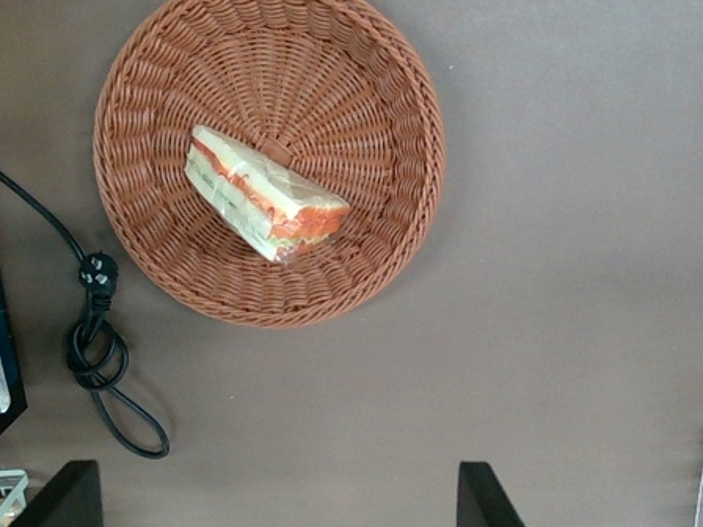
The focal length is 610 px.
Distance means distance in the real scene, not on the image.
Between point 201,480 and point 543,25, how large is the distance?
22.09 inches

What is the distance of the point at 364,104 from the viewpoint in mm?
533

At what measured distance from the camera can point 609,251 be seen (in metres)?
0.590

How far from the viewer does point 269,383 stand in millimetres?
618

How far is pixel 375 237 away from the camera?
0.554m

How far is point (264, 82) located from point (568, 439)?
47.2 cm

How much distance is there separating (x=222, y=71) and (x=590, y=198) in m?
0.354

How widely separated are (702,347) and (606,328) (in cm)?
10.1

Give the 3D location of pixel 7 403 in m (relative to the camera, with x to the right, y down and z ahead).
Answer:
(-0.299, 0.122, 0.512)

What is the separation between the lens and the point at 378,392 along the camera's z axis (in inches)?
24.57

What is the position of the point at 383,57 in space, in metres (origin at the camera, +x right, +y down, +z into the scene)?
(0.025, -0.166, 0.494)

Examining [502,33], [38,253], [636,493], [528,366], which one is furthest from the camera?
[636,493]

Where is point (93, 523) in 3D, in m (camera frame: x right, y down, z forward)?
(-0.062, 0.063, 0.143)

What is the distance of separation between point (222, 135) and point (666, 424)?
532 millimetres

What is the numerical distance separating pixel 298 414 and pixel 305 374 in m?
0.047

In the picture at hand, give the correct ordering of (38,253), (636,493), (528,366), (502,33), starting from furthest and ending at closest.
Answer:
(636,493) > (528,366) > (38,253) > (502,33)

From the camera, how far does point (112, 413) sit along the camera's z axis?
62.4 centimetres

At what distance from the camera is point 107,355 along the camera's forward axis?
0.588 m

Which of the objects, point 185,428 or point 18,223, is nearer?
point 18,223

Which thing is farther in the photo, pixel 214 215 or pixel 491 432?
pixel 491 432

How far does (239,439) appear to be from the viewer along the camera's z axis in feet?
2.085

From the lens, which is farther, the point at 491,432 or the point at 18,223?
the point at 491,432

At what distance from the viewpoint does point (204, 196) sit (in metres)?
0.511
